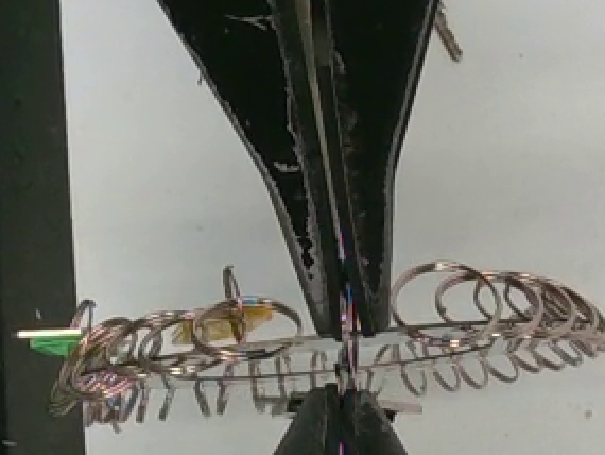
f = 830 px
Query: Along the viewing direction, how far away is the point at (x=366, y=298)? In inches, please. A rough figure will do.
Result: 6 inches.
Query: Along the viewing direction, how far away is the point at (x=364, y=75)? In inches, please. A rough figure will do.
Result: 5 inches.
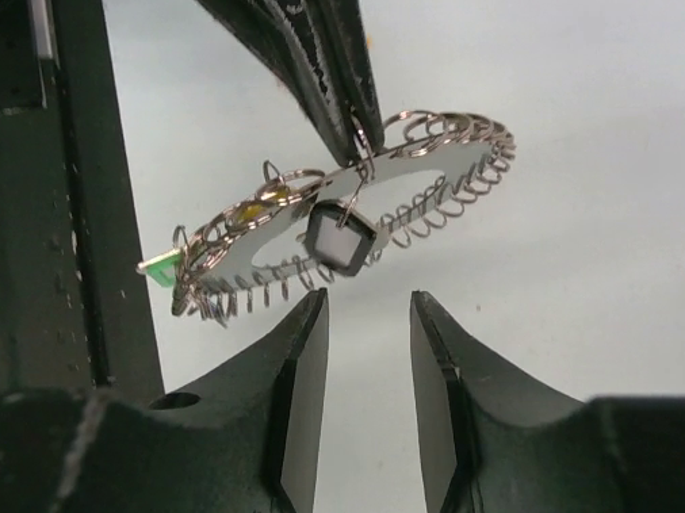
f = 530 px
Query: Along the viewing direction, how far away is the point at (x=90, y=274)? In inches, please. A rough figure will do.
Result: 15 inches.
Query: Along the viewing direction, how far away is the point at (x=56, y=311)? In inches, please. A rough figure will do.
Result: 14 inches.
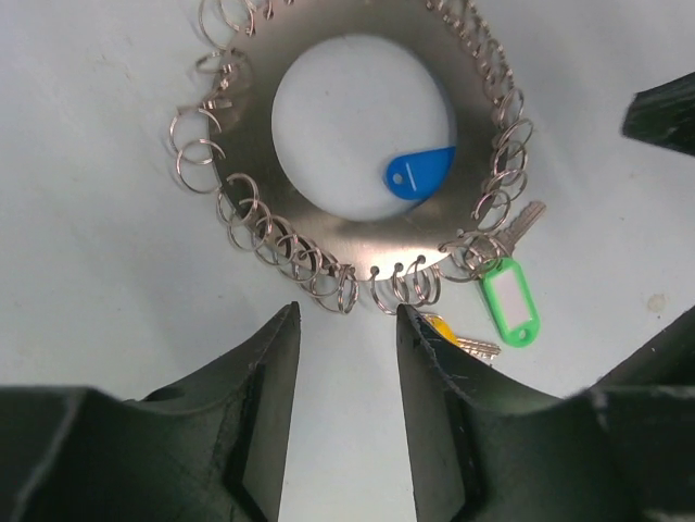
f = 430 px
Query: Along the viewing direction, how far away is the blue key at (x=418, y=175)? In inches, please. A rough figure will do.
Result: 8 inches.
Query: Along the viewing direction, how far away is the green key at (x=510, y=303)? In inches, please. A rough figure will do.
Result: 9 inches.
